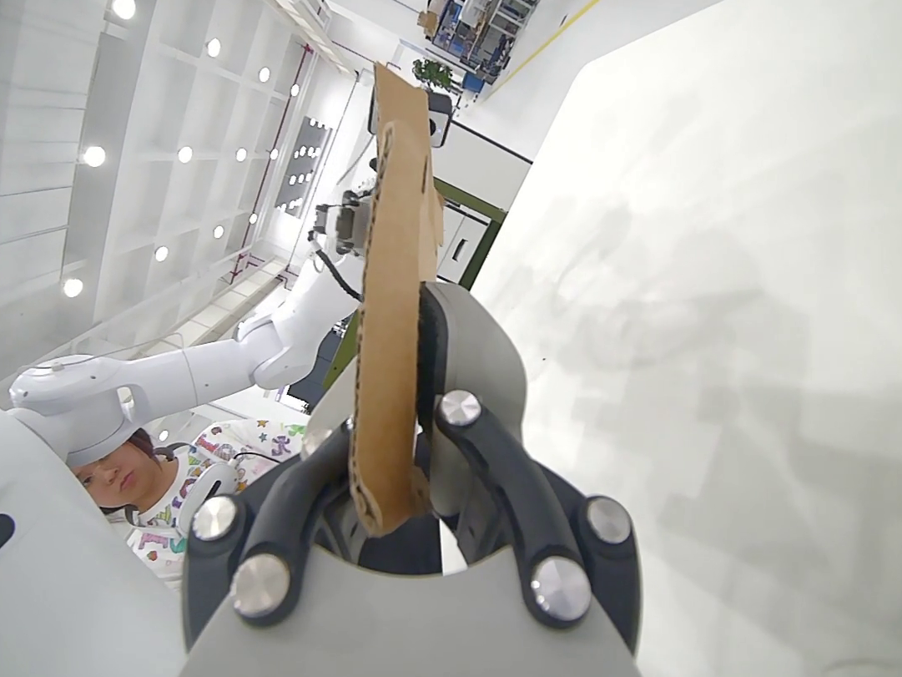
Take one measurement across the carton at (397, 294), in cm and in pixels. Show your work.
True size ≈ 11.1 cm
Edge pixels: (384, 533), (410, 85)
Apparent size = sqrt((410 - 384)^2 + (533 - 85)^2) = 449 px
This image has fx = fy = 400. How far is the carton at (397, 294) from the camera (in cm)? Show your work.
Depth = focal length * true size / apparent size = 400 * 11.1 / 449 = 9.9 cm
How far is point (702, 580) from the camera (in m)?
0.170
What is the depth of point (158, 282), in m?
5.578
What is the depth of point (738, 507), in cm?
16.9
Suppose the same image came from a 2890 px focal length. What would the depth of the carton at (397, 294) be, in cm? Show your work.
Depth = focal length * true size / apparent size = 2890 * 11.1 / 449 = 71.4 cm
